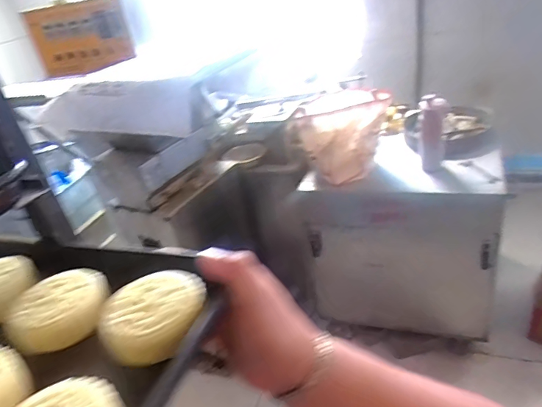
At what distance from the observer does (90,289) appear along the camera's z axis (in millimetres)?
340

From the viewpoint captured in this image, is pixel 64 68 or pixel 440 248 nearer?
pixel 440 248

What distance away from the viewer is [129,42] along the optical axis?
163.4 cm

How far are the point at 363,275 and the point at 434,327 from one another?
390mm

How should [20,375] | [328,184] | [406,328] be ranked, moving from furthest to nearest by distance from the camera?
1. [406,328]
2. [328,184]
3. [20,375]

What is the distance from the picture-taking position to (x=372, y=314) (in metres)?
1.817

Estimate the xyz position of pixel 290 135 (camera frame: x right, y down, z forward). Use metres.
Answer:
(0.077, -0.268, 1.677)

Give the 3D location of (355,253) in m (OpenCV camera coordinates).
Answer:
(0.346, 0.204, 1.703)

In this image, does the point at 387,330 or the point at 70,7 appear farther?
the point at 387,330

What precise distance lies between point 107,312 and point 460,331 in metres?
1.783

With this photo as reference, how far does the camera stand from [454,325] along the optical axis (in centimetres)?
174.8

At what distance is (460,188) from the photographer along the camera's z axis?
1.535 meters

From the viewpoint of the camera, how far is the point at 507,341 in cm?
172.6

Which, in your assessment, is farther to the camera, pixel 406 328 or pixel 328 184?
pixel 406 328

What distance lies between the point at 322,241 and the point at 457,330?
2.286 feet

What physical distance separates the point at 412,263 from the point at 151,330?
154.0cm

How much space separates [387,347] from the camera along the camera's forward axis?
6.145 feet

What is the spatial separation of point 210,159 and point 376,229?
0.709 meters

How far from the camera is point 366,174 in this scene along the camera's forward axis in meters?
1.585

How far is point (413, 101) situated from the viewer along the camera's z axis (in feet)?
8.917

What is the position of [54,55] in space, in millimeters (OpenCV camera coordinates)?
(-880, -599, 1742)

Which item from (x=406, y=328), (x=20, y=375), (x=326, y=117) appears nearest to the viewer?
(x=20, y=375)

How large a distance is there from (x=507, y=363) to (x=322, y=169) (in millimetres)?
1123
